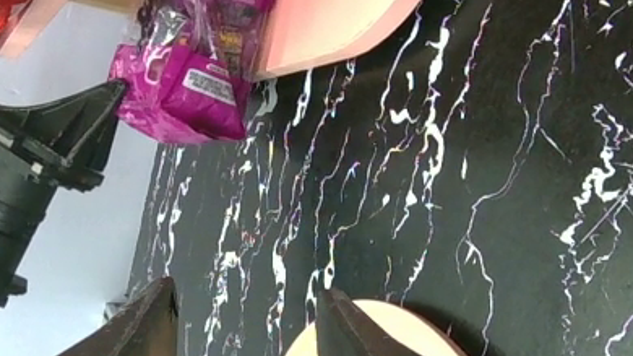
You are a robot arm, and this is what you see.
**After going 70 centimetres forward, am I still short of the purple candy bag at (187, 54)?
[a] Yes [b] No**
b

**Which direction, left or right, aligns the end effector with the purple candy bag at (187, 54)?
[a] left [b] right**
a

